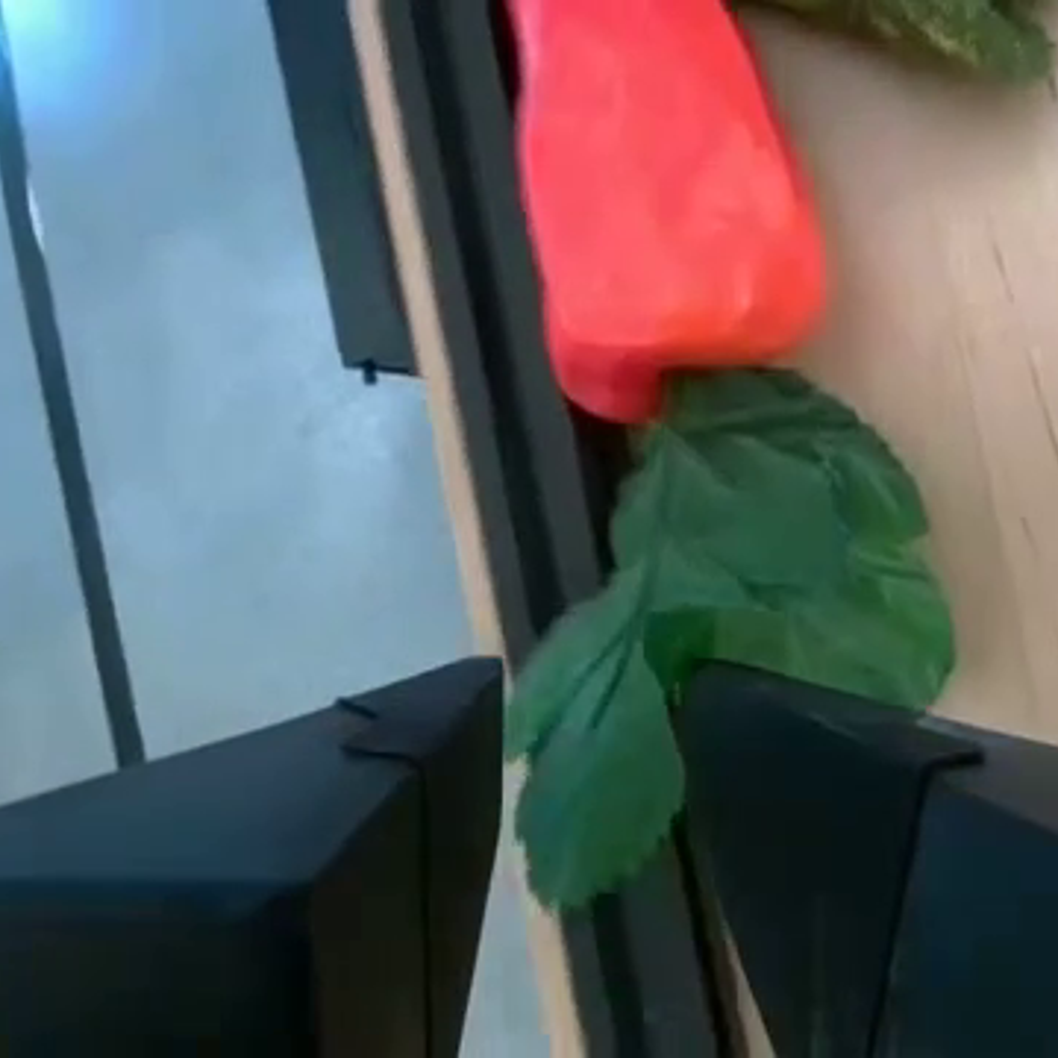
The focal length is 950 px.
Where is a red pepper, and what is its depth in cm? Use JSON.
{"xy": [668, 207], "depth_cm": 11.6}
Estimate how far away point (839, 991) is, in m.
0.067
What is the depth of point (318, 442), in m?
1.229
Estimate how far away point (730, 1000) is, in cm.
14.8
